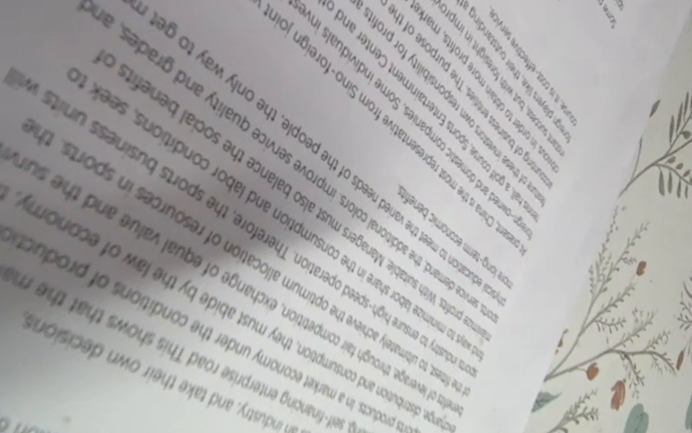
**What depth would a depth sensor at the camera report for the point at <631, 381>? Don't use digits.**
twenty-four centimetres

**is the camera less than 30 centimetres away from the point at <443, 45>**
yes

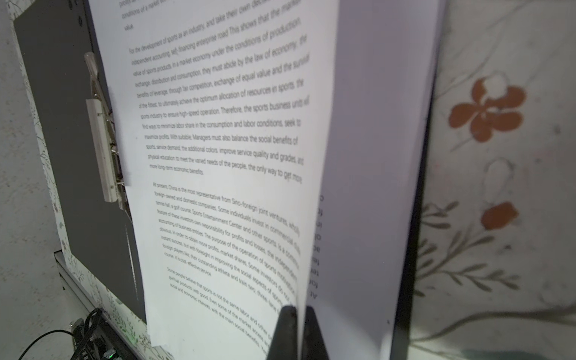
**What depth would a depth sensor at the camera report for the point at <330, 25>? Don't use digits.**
nine centimetres

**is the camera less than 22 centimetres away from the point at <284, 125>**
yes

